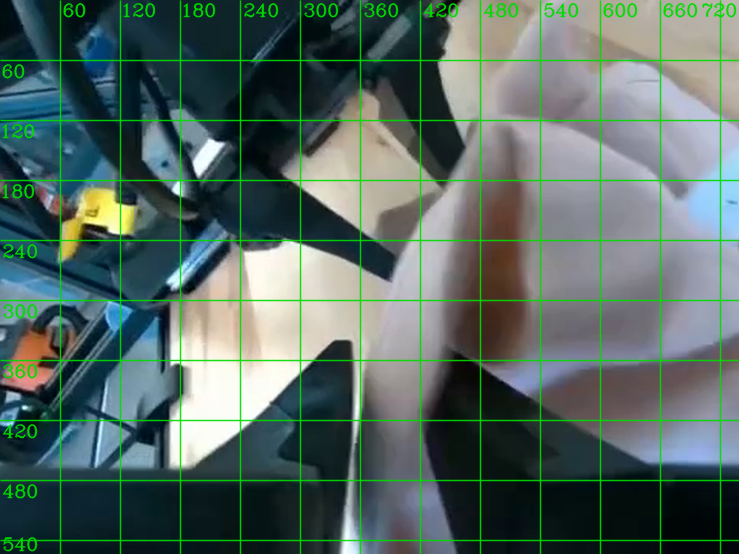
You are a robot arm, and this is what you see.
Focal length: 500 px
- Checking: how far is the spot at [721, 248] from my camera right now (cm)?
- 12.8 centimeters
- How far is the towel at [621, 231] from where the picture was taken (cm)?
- 12.7 centimeters
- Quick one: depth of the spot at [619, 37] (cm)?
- 19.5 centimeters
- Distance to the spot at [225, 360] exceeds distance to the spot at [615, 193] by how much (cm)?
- 17.9 centimeters
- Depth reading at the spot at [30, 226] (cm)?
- 33.6 centimeters
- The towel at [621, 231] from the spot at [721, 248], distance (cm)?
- 2.6 centimeters
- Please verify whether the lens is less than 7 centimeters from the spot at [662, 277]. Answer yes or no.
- no
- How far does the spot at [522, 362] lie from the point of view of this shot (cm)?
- 13.2 centimeters
